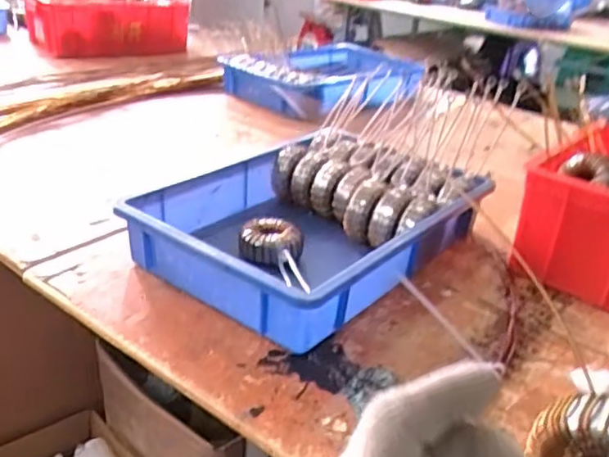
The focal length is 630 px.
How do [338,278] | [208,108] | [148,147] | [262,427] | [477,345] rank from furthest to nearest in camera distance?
[208,108]
[148,147]
[477,345]
[338,278]
[262,427]

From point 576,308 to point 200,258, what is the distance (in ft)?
1.432

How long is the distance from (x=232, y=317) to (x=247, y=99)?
77.9 cm

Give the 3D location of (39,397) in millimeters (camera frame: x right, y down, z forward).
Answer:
(-424, 271, 1009)

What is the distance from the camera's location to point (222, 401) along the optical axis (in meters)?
0.564

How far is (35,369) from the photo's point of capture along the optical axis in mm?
968

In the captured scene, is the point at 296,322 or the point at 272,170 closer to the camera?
the point at 296,322

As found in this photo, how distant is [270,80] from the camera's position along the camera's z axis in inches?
51.27

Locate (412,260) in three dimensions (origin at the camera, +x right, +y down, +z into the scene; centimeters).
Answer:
(12.4, 3.6, 72.0)

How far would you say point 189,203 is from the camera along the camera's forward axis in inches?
31.06

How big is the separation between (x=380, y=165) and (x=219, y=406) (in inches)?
16.50

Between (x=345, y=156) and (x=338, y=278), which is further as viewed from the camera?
(x=345, y=156)

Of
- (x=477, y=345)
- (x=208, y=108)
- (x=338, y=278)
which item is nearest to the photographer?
(x=338, y=278)

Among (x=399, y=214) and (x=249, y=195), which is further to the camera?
(x=249, y=195)

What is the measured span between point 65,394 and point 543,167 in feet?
2.684

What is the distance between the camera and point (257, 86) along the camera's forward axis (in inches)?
52.03

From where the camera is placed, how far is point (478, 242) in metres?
0.849

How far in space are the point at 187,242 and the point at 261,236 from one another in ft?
0.421

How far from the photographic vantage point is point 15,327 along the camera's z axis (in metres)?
0.912

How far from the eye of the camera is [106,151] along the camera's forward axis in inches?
42.78

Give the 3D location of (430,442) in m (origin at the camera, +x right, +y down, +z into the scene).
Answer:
(0.054, 0.091, 0.268)

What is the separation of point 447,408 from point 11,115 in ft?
3.478

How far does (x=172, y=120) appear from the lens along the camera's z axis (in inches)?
47.95
